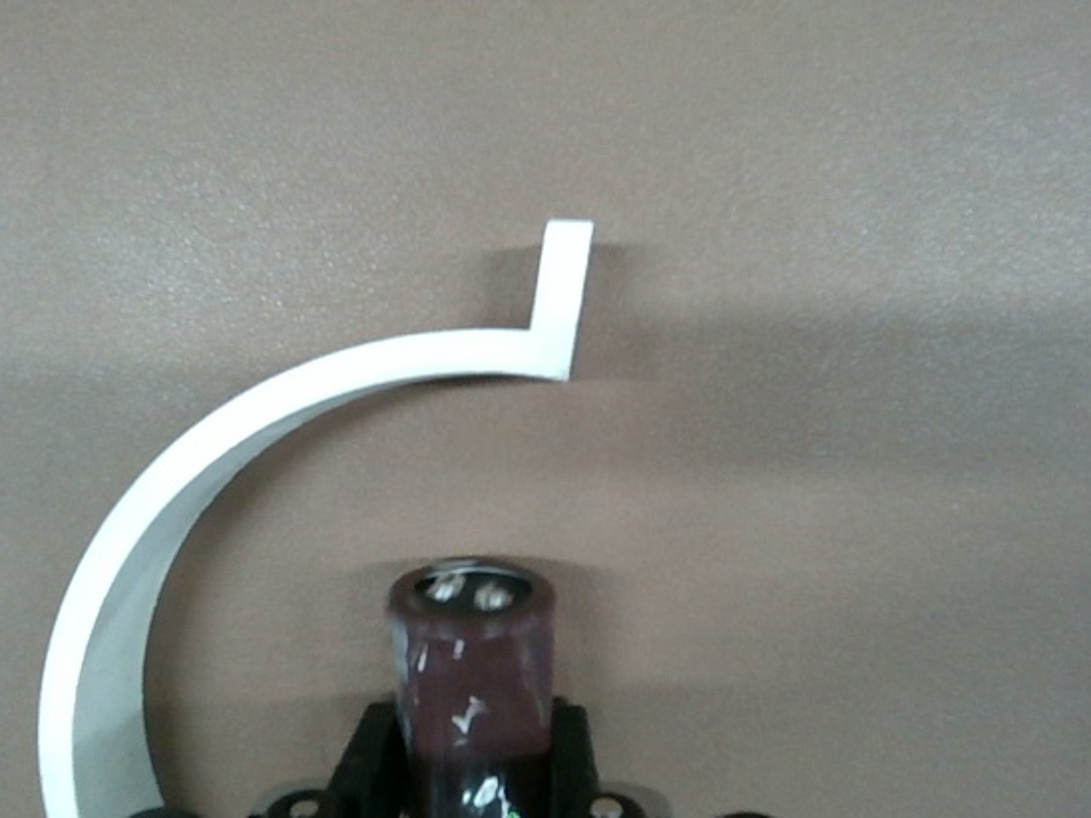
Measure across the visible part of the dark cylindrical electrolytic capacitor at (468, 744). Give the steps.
Physical size ≈ 2.5 cm
Opposite edges: (407, 744), (548, 744)
Apparent size = 548 − 407 = 141 px
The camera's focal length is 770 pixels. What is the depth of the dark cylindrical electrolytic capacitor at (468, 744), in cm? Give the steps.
Distance = focal length × physical size / apparent size = 770 × 2.5 / 141 = 13.7 cm
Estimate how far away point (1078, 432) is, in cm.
14.4
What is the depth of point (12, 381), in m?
0.152
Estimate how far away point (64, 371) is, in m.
0.151
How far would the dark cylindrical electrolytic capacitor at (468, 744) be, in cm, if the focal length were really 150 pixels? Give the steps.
Distance = focal length × physical size / apparent size = 150 × 2.5 / 141 = 2.7 cm
